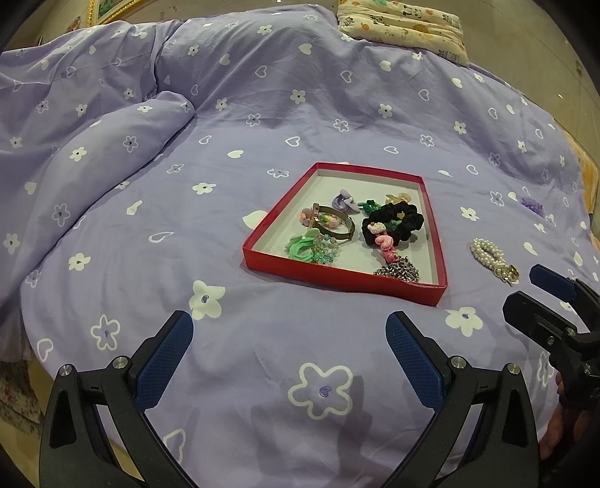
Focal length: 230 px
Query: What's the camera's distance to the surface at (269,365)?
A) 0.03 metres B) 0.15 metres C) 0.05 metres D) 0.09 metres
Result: B) 0.15 metres
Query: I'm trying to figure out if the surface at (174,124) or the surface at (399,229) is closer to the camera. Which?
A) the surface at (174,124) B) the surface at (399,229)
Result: B) the surface at (399,229)
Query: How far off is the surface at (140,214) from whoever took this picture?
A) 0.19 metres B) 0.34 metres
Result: B) 0.34 metres
